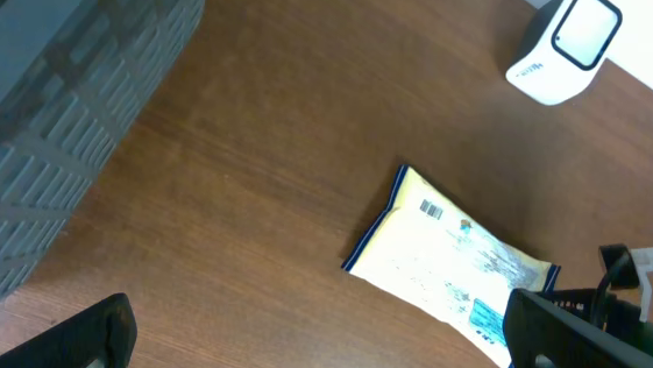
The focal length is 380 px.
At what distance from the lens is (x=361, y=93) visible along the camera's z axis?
0.451 metres

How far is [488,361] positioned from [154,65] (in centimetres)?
47.4

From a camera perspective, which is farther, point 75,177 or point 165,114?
point 165,114

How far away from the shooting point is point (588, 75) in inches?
18.58

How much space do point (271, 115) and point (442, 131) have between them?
0.709 feet

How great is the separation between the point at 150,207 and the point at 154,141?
0.067 m

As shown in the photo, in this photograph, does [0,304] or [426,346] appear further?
[426,346]

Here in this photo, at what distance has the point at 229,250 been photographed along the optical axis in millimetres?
383

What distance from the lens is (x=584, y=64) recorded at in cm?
47.1

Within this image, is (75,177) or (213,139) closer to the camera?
(75,177)

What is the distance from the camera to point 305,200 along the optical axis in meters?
0.413

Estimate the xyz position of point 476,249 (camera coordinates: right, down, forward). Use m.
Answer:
(0.167, 0.073, 0.423)

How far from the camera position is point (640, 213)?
1.827 ft

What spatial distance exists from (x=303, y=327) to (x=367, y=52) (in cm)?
32.6

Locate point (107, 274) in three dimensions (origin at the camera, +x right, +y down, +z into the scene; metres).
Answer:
(-0.204, 0.084, 0.349)

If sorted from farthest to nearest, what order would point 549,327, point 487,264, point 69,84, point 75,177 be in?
point 487,264 → point 75,177 → point 69,84 → point 549,327

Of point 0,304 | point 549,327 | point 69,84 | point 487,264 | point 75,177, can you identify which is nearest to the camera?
point 549,327

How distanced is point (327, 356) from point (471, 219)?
0.219 m

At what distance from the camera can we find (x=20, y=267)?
26.6 centimetres

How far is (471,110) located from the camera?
19.48 inches

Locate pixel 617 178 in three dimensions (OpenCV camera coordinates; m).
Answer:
(0.427, -0.008, 0.553)

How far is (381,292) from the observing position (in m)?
0.424

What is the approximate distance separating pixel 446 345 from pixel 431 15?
1.355 feet
